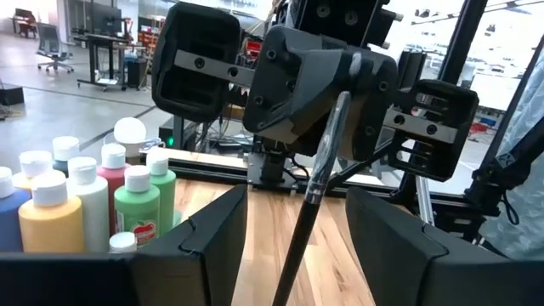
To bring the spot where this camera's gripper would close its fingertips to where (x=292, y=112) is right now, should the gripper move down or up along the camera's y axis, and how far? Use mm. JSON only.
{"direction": "up", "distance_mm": 37}

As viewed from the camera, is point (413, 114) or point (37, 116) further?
point (37, 116)

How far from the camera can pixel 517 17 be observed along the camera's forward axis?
390.5 cm

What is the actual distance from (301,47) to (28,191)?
1.067 feet

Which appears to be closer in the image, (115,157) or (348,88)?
(348,88)

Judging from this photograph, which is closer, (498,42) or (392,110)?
(392,110)

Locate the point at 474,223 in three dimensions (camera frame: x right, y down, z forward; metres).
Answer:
(0.551, 0.188, 0.746)

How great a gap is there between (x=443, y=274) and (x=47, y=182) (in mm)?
328

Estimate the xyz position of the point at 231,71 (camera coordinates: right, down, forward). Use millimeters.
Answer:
(-25, -50, 165)

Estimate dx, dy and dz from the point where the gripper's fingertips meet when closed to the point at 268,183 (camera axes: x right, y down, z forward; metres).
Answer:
(-0.024, 0.049, 0.569)

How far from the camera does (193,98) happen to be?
0.566ft

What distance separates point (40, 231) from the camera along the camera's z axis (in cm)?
25.9

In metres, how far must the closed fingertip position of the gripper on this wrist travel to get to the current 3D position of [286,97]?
0.064

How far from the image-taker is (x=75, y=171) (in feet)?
0.997

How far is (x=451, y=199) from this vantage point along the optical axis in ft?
2.537

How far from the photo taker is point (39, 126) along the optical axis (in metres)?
3.066

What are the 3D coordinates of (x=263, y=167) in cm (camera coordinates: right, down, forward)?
(-2.5, 3.2, 69.7)

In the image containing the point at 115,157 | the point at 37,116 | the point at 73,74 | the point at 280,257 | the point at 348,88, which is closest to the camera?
the point at 348,88

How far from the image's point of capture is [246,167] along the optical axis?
31.33 inches

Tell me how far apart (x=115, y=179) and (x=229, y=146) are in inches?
91.61

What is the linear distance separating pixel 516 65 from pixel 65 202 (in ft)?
18.044

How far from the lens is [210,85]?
0.561 feet

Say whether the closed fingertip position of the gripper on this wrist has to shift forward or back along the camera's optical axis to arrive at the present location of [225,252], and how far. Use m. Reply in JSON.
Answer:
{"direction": "back", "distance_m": 0.034}

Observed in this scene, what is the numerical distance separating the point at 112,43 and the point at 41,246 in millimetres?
5714

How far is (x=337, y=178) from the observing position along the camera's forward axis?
28.26 inches

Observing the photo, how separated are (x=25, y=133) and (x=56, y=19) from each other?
127.39 inches

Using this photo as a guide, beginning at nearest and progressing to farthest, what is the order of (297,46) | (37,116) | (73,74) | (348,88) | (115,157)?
1. (348,88)
2. (297,46)
3. (115,157)
4. (37,116)
5. (73,74)
